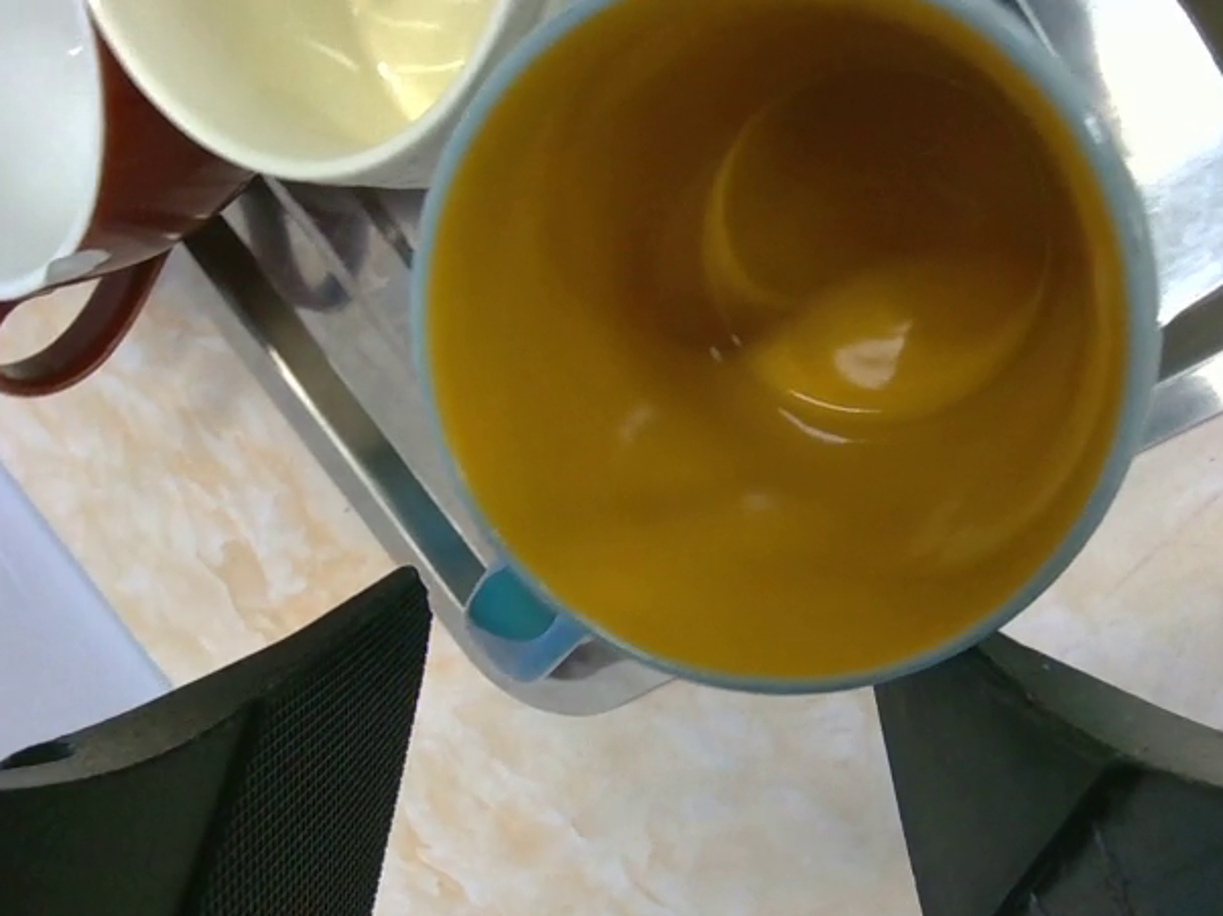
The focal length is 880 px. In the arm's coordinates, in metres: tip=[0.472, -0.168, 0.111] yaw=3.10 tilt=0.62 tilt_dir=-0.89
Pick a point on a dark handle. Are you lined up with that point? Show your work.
Dark handle: pixel (31, 378)
Spot straight below the gripper: (794, 427)
Gap right in the picture ≈ -0.190 m
Gap up in the picture ≈ 0.009 m
Picture right, in the arm's axes = (cos(yaw), sin(yaw)) = (cos(3.10), sin(3.10)) = (-0.999, 0.042)
Picture up, in the arm's axes = (-sin(yaw), cos(yaw)) = (-0.042, -0.999)
Move = gap right · picture right + gap up · picture up = -0.190 · (-0.999, 0.042) + 0.009 · (-0.042, -0.999) = (0.189, -0.017) m
New position = tip + move = (0.472, -0.168) + (0.189, -0.017) = (0.661, -0.185) m
Distance to move = √(0.189² + (-0.017)²) = 0.190 m
Lined up (within 0.02 m)? 0.190 ≥ 0.02, so no
